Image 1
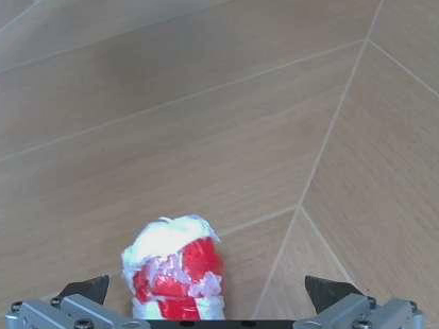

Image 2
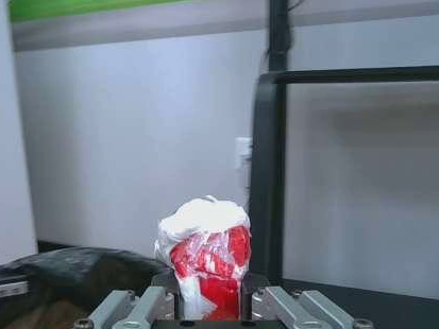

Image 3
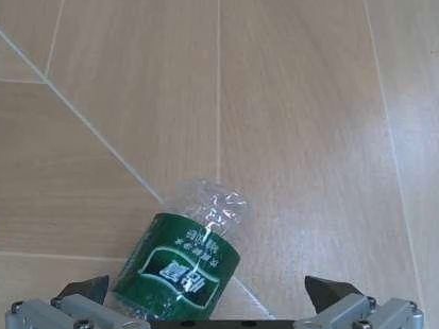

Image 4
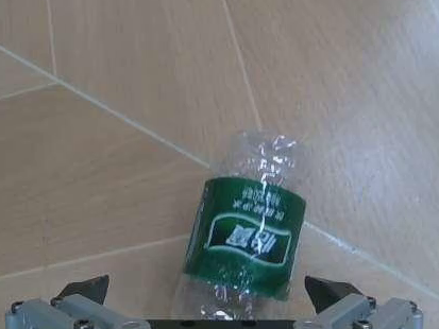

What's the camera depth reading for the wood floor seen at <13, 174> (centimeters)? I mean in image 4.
29.6 centimeters
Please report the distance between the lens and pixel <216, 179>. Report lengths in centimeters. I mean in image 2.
112.7 centimeters
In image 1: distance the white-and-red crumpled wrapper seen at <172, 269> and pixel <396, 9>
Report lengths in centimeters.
35.1 centimeters
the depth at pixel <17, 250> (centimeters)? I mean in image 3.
26.8 centimeters
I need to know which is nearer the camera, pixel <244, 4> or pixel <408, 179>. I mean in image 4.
Pixel <408, 179>
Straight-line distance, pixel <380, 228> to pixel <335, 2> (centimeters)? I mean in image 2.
52.5 centimeters
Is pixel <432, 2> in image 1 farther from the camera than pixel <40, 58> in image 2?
Nope
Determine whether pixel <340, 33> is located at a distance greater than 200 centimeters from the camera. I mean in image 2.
Nope
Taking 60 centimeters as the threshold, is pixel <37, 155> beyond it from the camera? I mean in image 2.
Yep
